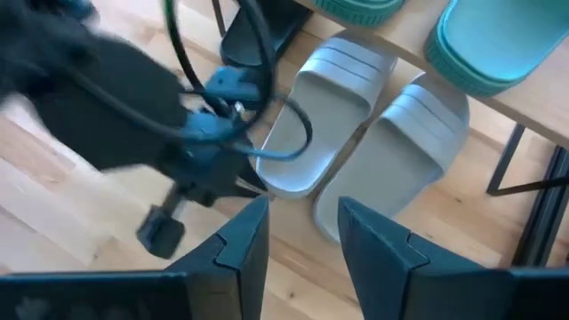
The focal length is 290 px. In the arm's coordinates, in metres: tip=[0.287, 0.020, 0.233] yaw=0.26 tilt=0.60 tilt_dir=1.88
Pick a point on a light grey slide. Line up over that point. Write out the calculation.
Light grey slide: at (320, 116)
Spot straight below the gripper: (299, 224)
Offset right in the picture ≈ 0.027 m
Offset up in the picture ≈ 0.127 m
Picture right, in the arm's axes = (cos(yaw), sin(yaw)) = (cos(0.26), sin(0.26)) = (0.966, 0.257)
Picture up, in the arm's axes = (-sin(yaw), cos(yaw)) = (-0.257, 0.966)
Move = offset right · picture right + offset up · picture up = 0.027 · (0.966, 0.257) + 0.127 · (-0.257, 0.966) = (-0.007, 0.130) m
New position = tip + move = (0.287, 0.020) + (-0.007, 0.130) = (0.280, 0.150) m
Length of the move = √((-0.007)² + 0.130²) = 0.130 m
Lined up before moving (within 0.02 m)? 0.130 ≥ 0.02, so no
